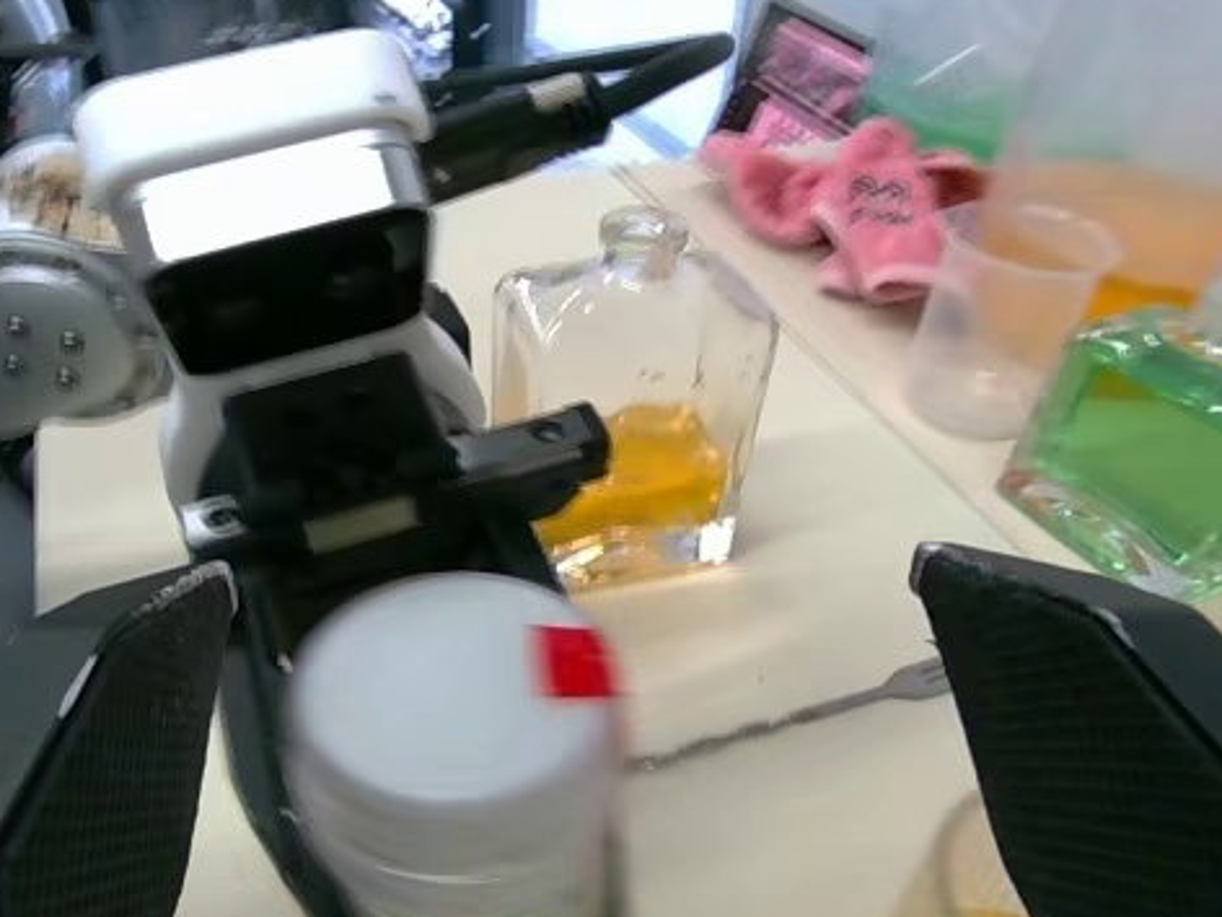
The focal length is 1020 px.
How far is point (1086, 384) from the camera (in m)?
0.402
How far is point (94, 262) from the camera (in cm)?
22.7
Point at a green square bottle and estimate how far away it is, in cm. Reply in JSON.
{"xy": [1161, 454], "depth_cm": 38.1}
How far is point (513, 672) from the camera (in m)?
0.116
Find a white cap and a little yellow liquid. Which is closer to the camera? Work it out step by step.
White cap: pixel (454, 768), depth ≈ 10.7 cm
Little yellow liquid: pixel (638, 521), depth ≈ 38.0 cm
Comparison: 10.7 < 38.0
Answer: white cap
